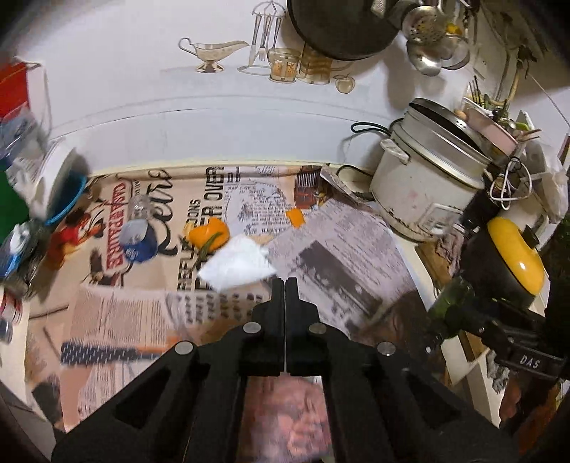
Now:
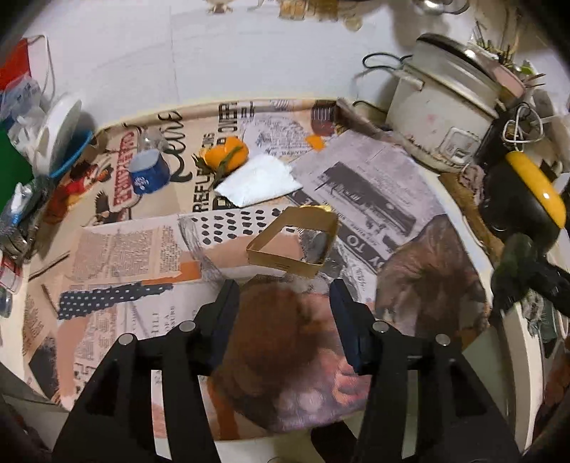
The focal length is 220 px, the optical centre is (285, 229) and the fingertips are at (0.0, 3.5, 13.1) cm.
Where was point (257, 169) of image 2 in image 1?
[235, 255]
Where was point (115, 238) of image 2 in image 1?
[110, 302]
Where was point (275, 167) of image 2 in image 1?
[253, 253]
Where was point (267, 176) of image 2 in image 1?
[244, 263]
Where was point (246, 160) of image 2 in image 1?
[228, 239]
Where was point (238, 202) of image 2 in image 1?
[217, 288]
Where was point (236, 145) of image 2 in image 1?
[217, 229]
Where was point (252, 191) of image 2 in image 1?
[230, 277]
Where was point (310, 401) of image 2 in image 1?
[269, 451]
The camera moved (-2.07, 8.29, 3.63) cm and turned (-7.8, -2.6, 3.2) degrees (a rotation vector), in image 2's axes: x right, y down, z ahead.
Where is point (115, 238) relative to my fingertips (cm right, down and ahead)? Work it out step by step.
Same point in image 1: (110, 302)
Lens distortion: too large to triangulate
Depth ≈ 24.0 cm
Right of the camera ≈ -23.8 cm
Down from the camera ≈ 1.2 cm
Offset = (right, down, depth) − fingertips = (-23.8, 1.2, 24.0) − (0.0, 3.5, 13.1) = (-23.8, -2.3, 10.9) cm
Between the fingers? no
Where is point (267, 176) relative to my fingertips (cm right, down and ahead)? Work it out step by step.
Same point in image 1: (244, 263)
Lens distortion: small
Without the rotation = (244, 263) rotated by (7.8, 2.6, -3.2) degrees = (256, 235)
Parallax in y = 235 − 176 = 59 px
Pixels from centre = 235 − 229 = 6 px
Depth = (focal length × move down − pixels from centre × move ahead) ÷ parallax = (220 × 8.29 − 6 × 3.63) ÷ 59 = (1823.8 − 21.78) ÷ 59 = 1802.02 ÷ 59 = 30.5 cm
Right of the camera ≈ -2.6 cm
Down from the camera ≈ -7.5 cm
Offset = (right, down, depth) − fingertips = (-2.6, -7.5, 30.5) − (0.0, 3.5, 13.1) = (-2.6, -11.0, 17.4) cm
Between the fingers? no
